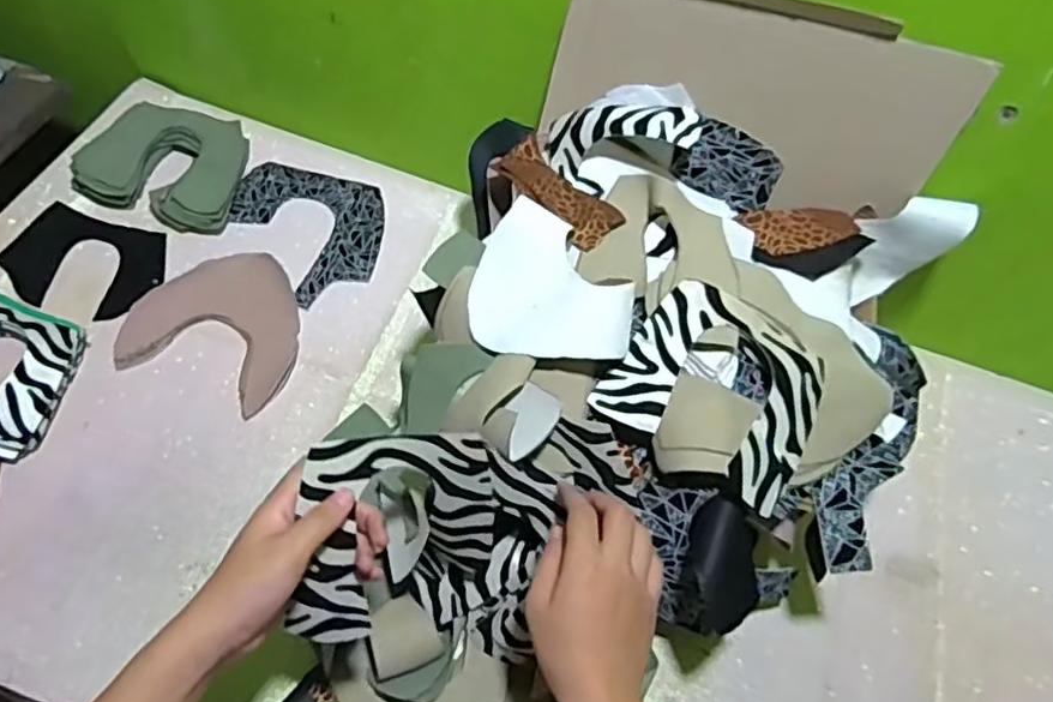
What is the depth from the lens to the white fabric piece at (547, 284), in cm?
56.3
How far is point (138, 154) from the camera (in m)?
0.792
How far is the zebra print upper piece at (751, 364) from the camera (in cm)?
52.6
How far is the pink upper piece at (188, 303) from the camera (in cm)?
72.6
